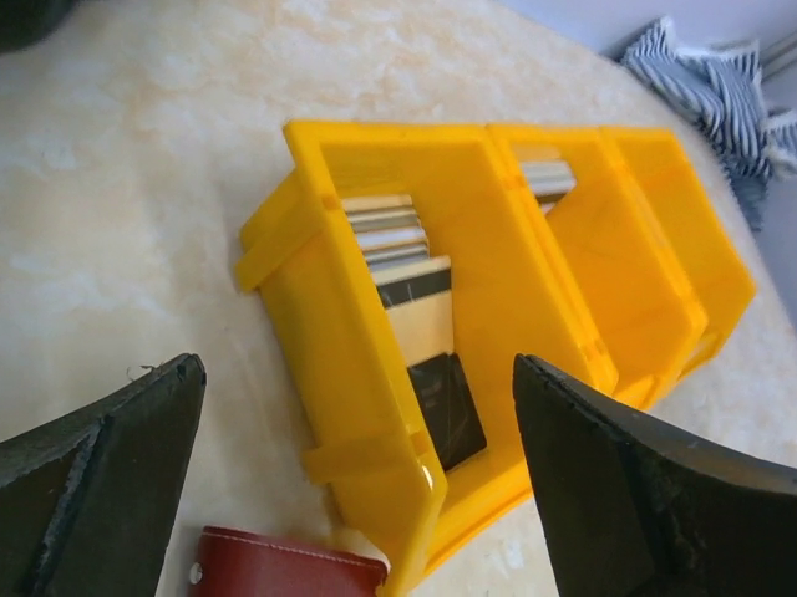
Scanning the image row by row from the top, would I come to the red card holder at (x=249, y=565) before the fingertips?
no

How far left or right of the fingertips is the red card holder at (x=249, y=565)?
3.7 centimetres left

